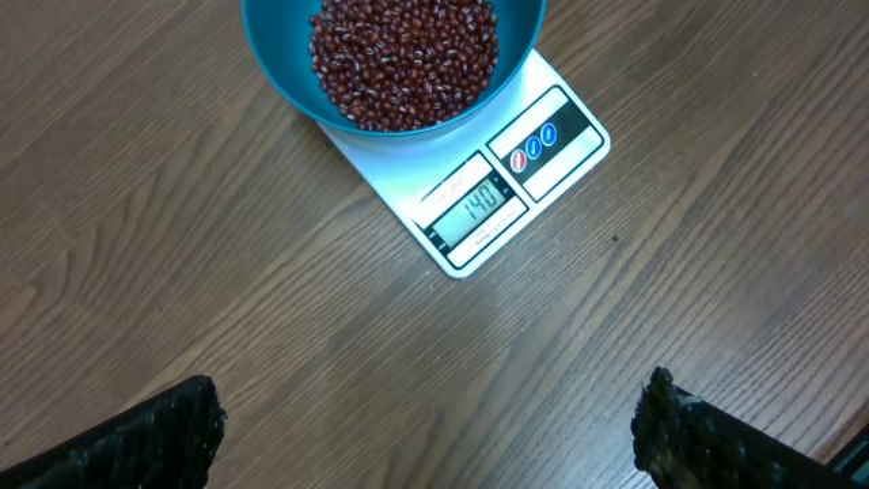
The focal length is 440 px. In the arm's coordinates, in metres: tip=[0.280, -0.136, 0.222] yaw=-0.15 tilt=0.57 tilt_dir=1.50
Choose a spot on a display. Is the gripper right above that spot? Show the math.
Display: at (481, 203)
Where the gripper would land: (450, 325)
Error right in the picture ≈ 0.021 m
Error up in the picture ≈ 0.087 m
Picture right, in the arm's axes = (cos(yaw), sin(yaw)) = (cos(-0.15), sin(-0.15)) = (0.989, -0.149)
Picture up, in the arm's axes = (-sin(yaw), cos(yaw)) = (0.149, 0.989)
Move = error right * picture right + error up * picture up = 0.021 * (0.989, -0.149) + 0.087 * (0.149, 0.989) = (0.034, 0.083) m
Target = tip + move = (0.280, -0.136) + (0.034, 0.083) = (0.314, -0.053) m
Distance to move = sqrt(0.034^2 + 0.083^2) = 0.090 m
Lined up (within 0.02 m)? 0.090 >= 0.02, so no
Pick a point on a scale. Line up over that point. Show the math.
Scale: at (466, 178)
Where the gripper would land: (450, 325)
Error right in the picture ≈ 0.011 m
Error up in the picture ≈ 0.104 m
Picture right, in the arm's axes = (cos(yaw), sin(yaw)) = (cos(-0.15), sin(-0.15)) = (0.989, -0.149)
Picture up, in the arm's axes = (-sin(yaw), cos(yaw)) = (0.149, 0.989)
Move = error right * picture right + error up * picture up = 0.011 * (0.989, -0.149) + 0.104 * (0.149, 0.989) = (0.026, 0.101) m
Target = tip + move = (0.280, -0.136) + (0.026, 0.101) = (0.306, -0.035) m
Distance to move = sqrt(0.026^2 + 0.101^2) = 0.104 m
Lined up before the move (within 0.02 m)? 0.104 >= 0.02, so no
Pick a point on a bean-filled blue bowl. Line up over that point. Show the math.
Bean-filled blue bowl: at (279, 27)
Where the gripper would land: (450, 325)
Error right in the picture ≈ -0.104 m
Error up in the picture ≈ 0.185 m
Picture right, in the arm's axes = (cos(yaw), sin(yaw)) = (cos(-0.15), sin(-0.15)) = (0.989, -0.149)
Picture up, in the arm's axes = (-sin(yaw), cos(yaw)) = (0.149, 0.989)
Move = error right * picture right + error up * picture up = -0.104 * (0.989, -0.149) + 0.185 * (0.149, 0.989) = (-0.075, 0.198) m
Target = tip + move = (0.280, -0.136) + (-0.075, 0.198) = (0.205, 0.062) m
Distance to move = sqrt((-0.075)^2 + 0.198^2) = 0.212 m
Lined up before the move (within 0.02 m)? 0.212 >= 0.02, so no
